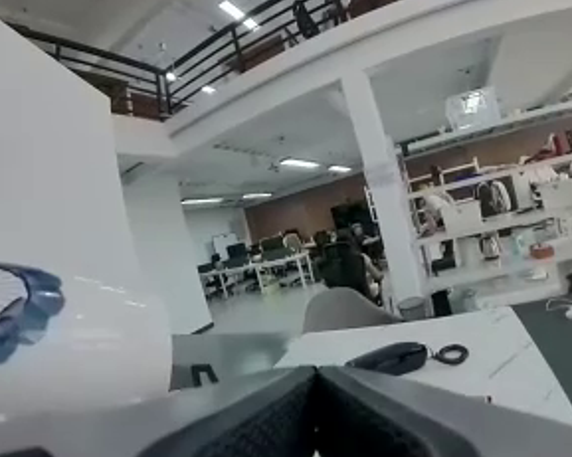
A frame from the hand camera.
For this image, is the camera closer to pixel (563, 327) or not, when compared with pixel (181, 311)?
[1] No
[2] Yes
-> 2
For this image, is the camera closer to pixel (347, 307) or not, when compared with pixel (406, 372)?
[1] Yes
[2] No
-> 2
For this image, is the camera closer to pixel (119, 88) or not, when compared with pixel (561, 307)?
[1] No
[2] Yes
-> 1
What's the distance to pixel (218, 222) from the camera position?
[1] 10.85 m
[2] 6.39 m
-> 2
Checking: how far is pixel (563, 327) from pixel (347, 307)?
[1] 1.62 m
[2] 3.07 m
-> 1
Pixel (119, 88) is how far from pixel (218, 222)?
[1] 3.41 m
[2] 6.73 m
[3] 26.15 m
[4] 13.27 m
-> 1
